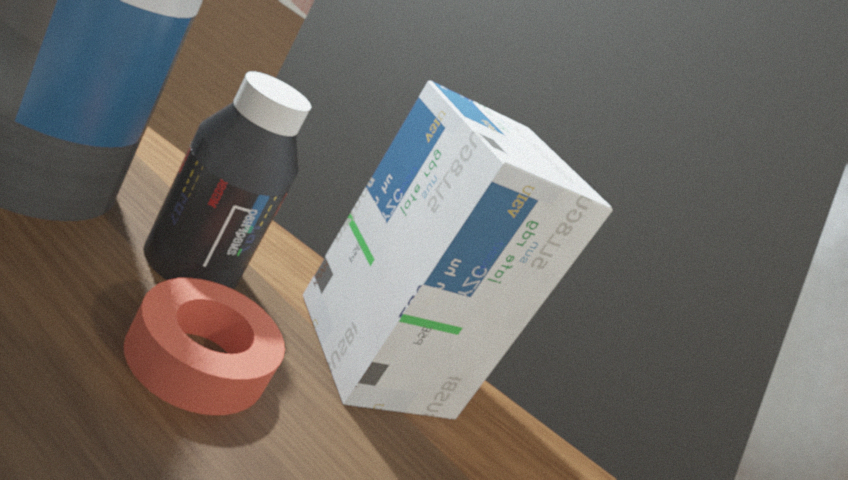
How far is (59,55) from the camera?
26.9 cm

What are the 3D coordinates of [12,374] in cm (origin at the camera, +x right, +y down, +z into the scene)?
(-13.5, 4.4, 22.9)

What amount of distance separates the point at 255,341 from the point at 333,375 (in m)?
0.052

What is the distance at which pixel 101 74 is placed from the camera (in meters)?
0.278

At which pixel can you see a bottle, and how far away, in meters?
(229, 185), 0.295 meters

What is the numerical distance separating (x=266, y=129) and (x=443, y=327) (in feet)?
0.372

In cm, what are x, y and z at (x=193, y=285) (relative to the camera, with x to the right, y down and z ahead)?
(-9.5, 1.9, 28.9)

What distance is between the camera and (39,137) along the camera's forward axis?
0.283 metres

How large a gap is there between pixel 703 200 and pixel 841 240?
0.467 metres

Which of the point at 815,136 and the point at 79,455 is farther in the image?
the point at 815,136

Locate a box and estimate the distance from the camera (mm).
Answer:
[446,257], 279 mm

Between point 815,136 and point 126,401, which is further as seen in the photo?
point 815,136

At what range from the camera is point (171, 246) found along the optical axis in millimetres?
309

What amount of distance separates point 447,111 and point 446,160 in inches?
0.93

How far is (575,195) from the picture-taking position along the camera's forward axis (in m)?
0.285

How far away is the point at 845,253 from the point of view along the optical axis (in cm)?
12.4

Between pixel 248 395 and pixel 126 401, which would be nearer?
pixel 126 401

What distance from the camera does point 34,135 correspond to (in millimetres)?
283

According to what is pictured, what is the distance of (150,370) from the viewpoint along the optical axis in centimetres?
25.3
